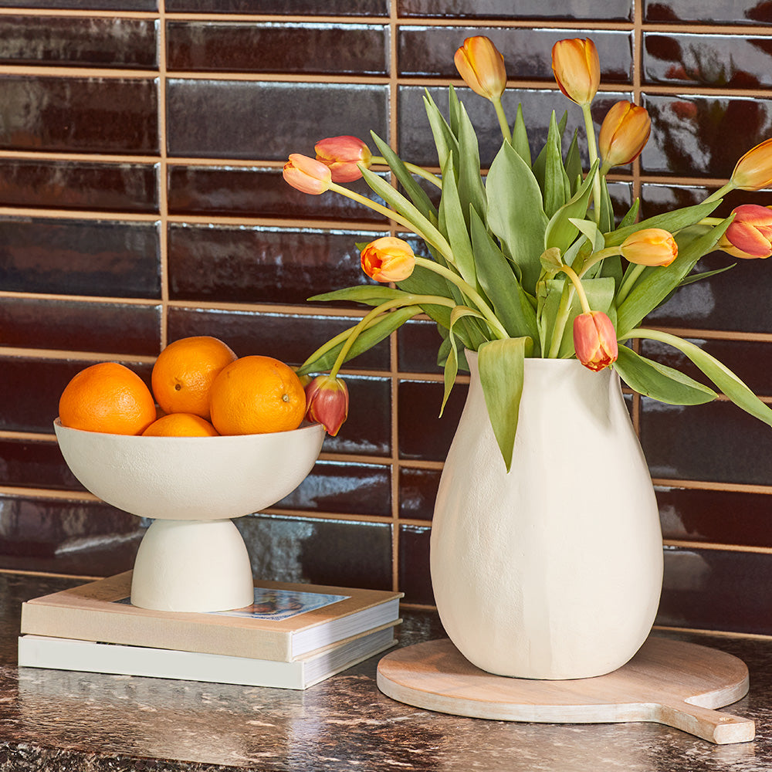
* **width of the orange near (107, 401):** 0.08 meters
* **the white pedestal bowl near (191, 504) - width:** 0.18 meters
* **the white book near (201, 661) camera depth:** 1.47 meters
